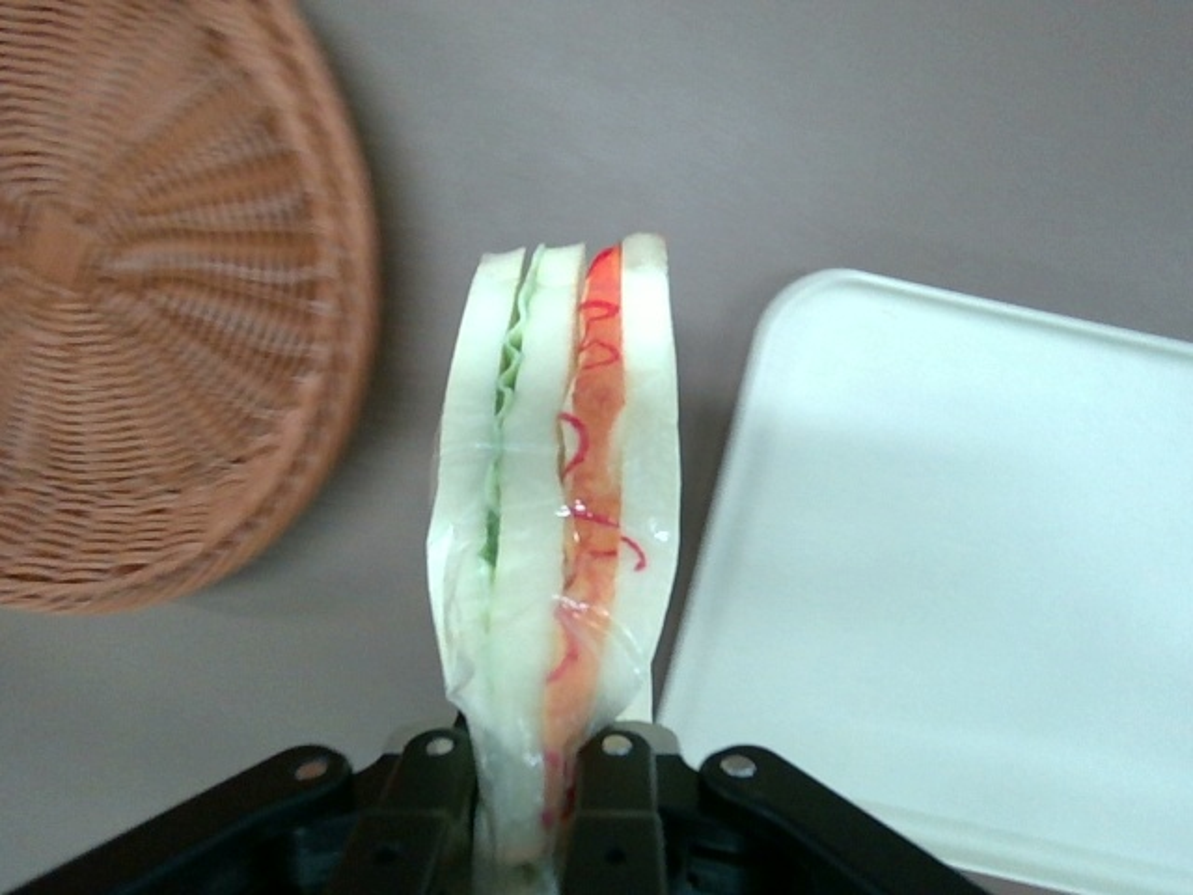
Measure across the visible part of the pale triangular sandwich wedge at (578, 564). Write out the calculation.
Actual span ≈ 4.4 cm
Opposite edges: (427, 564), (675, 564)
Span in pixels = 675 - 427 = 248 px
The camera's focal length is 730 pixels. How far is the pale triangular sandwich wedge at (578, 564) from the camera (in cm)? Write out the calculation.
Distance = focal length · actual span / span in pixels = 730 · 4.4 / 248 = 13.0 cm
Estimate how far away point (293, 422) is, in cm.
27.3
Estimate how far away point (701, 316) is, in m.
0.307
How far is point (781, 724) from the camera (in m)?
0.353
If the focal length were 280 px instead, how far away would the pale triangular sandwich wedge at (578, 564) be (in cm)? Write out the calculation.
Distance = focal length · actual span / span in pixels = 280 · 4.4 / 248 = 5.0 cm
